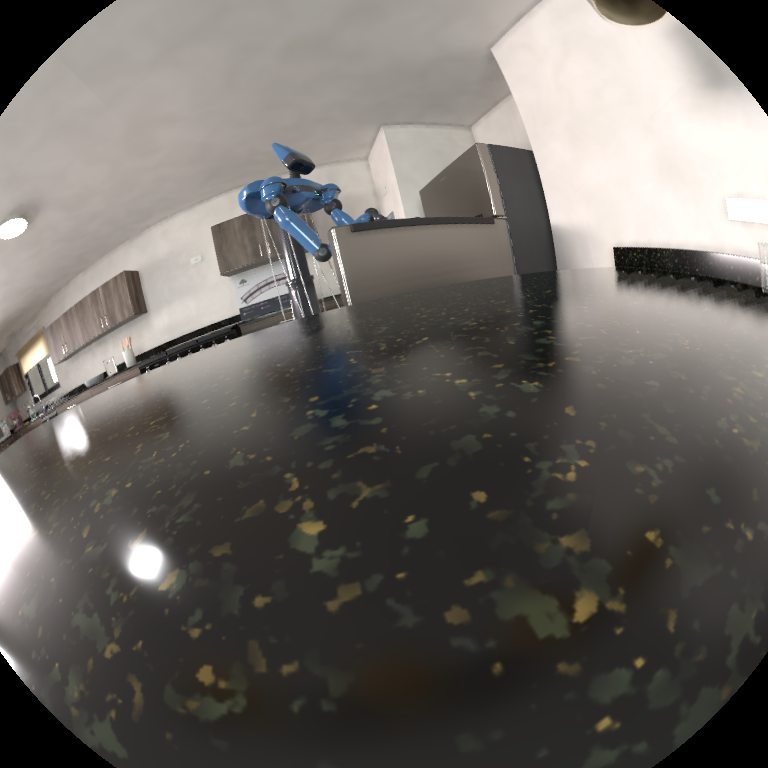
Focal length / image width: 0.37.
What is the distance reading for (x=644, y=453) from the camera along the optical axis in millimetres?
57

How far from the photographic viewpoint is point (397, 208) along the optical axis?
2.34 m

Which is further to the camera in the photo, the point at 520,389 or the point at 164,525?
the point at 520,389

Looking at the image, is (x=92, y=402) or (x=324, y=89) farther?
(x=324, y=89)

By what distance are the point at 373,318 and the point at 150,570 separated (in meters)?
0.39

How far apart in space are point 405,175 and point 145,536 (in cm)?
285.2

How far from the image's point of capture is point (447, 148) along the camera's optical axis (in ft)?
6.76

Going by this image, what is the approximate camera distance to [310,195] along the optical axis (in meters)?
1.26

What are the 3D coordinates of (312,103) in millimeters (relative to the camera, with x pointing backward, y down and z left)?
(-1320, -2110, 538)

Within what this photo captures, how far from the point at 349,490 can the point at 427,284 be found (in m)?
1.15

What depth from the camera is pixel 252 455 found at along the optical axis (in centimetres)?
10.9

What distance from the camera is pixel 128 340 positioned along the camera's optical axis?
2615 mm

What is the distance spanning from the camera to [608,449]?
6.5 centimetres

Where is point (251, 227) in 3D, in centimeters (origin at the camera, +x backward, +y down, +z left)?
(-237.4, -161.0, 136.4)

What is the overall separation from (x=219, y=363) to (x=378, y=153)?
302.1 cm

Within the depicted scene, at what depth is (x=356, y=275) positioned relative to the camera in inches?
38.45

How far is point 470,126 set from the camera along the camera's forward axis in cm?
197.8

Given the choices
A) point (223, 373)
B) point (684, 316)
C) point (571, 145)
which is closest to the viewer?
point (684, 316)

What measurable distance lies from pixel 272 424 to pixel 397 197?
9.009 ft

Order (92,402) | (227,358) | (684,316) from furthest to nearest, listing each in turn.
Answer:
(92,402) > (227,358) > (684,316)

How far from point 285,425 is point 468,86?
272.9 cm

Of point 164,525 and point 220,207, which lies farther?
point 220,207

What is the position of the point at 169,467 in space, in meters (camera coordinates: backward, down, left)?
(-0.109, 0.042, 0.108)
